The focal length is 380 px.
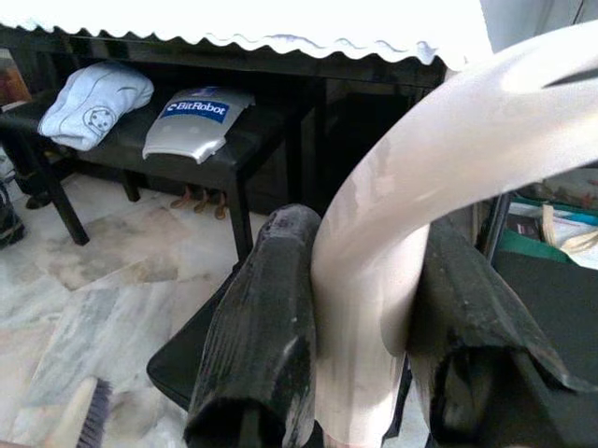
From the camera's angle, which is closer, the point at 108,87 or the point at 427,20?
the point at 427,20

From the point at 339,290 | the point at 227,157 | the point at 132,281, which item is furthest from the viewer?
the point at 132,281

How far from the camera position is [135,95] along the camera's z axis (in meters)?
0.880

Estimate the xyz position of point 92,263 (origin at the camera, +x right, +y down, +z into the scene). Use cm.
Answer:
(-64.1, 13.8, 116.4)

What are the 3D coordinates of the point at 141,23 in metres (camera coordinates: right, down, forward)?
(-0.294, -0.361, 0.700)

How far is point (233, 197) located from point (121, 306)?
0.495 meters

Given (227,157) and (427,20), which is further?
(227,157)

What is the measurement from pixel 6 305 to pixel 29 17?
0.753m

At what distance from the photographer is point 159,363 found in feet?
2.135

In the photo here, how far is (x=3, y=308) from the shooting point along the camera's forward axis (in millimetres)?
1044

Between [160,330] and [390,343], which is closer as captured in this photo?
[390,343]

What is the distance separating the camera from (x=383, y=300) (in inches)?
2.60

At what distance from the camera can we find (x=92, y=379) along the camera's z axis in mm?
828

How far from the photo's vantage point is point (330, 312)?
0.069m

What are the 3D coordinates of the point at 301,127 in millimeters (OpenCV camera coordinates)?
(3, -239, 992)

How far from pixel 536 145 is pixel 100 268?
1272 millimetres

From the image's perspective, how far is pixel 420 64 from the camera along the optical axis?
0.578m

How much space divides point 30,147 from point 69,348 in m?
0.531

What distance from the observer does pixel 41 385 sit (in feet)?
2.872

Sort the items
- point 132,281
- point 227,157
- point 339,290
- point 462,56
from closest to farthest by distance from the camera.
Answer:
point 339,290, point 462,56, point 227,157, point 132,281

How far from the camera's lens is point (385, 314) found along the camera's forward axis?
0.224 feet

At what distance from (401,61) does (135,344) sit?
0.876m

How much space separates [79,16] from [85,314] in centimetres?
72.7
